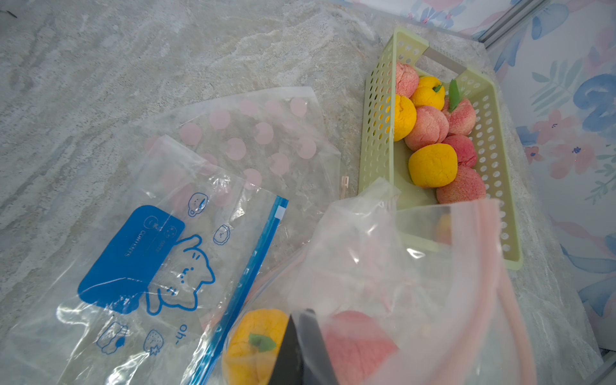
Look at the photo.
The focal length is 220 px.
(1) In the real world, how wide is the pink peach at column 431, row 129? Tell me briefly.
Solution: Just about 0.051 m.
